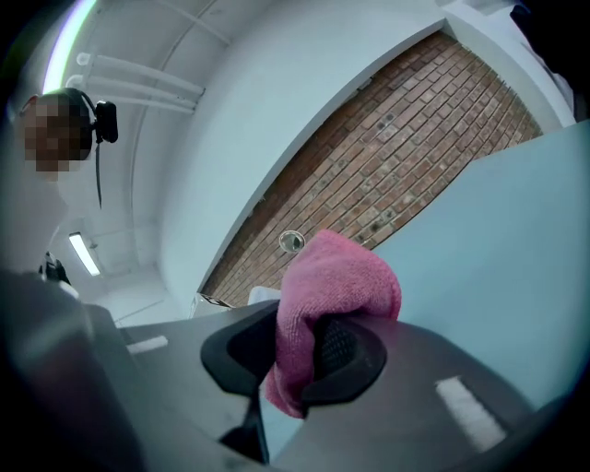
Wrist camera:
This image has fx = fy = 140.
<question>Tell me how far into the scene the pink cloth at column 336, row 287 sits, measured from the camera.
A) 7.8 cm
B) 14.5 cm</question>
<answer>A</answer>
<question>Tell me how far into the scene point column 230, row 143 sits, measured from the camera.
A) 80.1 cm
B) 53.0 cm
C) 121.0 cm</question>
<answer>A</answer>
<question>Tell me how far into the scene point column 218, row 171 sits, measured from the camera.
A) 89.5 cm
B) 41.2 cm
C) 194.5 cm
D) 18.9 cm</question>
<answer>A</answer>
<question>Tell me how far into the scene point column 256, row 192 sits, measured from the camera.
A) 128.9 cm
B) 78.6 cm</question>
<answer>B</answer>
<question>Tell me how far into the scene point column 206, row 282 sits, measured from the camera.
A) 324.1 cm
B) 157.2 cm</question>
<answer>B</answer>
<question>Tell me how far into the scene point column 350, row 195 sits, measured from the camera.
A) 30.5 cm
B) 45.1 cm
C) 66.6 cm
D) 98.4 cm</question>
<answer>C</answer>
